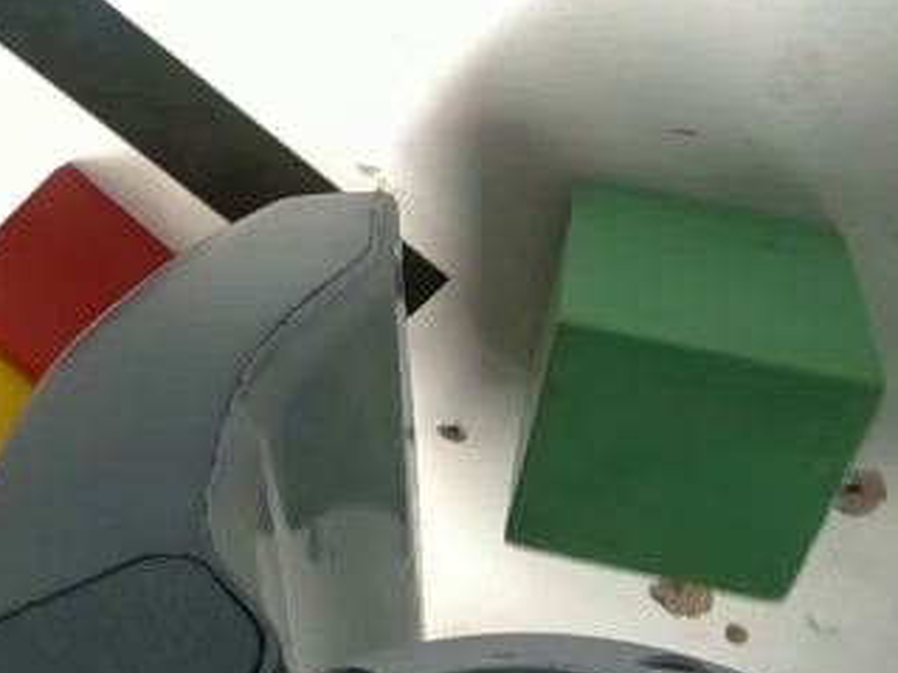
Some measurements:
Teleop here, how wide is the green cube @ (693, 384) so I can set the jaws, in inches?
roughly 1.6 in
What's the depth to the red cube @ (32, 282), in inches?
roughly 6.4 in
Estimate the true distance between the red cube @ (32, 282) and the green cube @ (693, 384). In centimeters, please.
roughly 9.5 cm
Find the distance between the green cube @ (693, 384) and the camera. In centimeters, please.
roughly 13.5 cm
